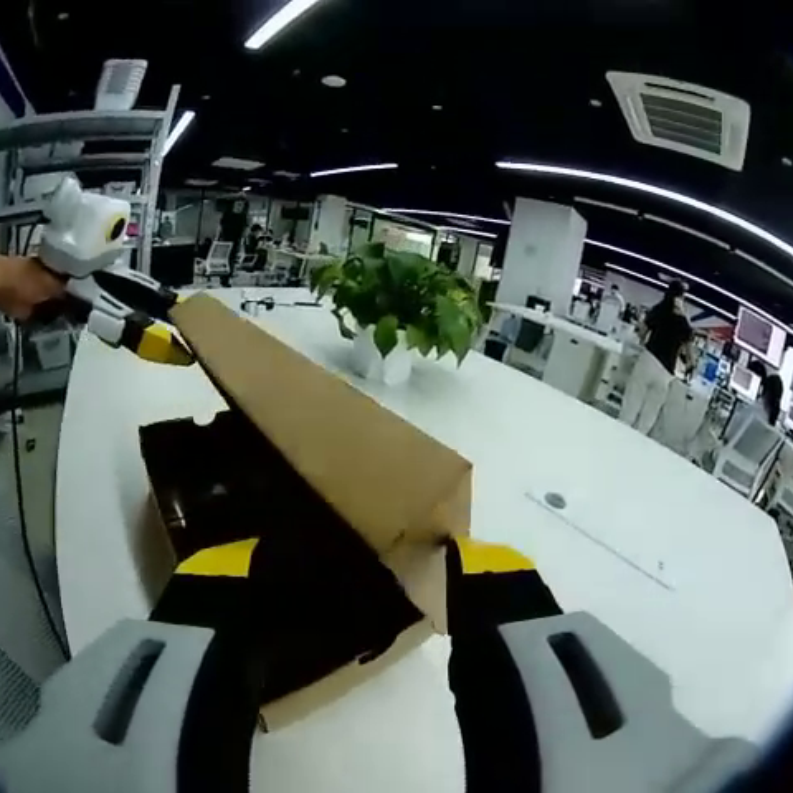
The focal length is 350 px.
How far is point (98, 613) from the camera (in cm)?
18.9
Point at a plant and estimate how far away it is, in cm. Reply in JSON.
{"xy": [394, 289], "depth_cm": 63.5}
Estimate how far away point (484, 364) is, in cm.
102.8
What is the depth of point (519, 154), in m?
3.226
